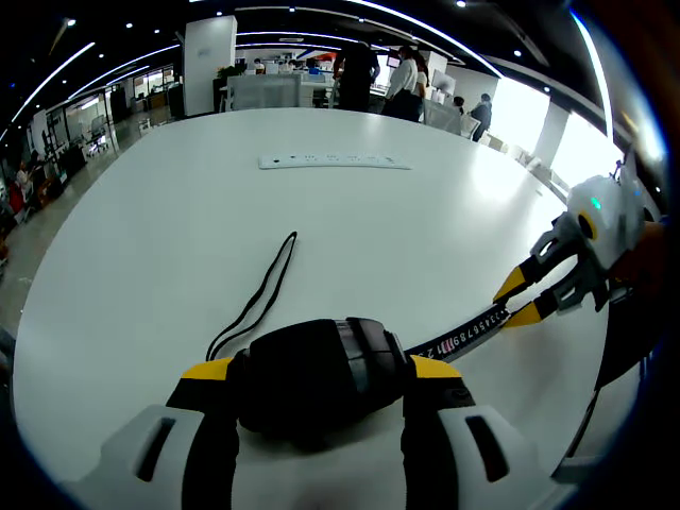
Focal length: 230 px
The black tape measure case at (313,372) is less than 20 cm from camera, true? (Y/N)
Y
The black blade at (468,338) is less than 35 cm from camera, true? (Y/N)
Y
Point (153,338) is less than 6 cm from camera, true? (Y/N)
N
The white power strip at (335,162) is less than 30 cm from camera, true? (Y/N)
N
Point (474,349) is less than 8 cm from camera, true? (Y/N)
N
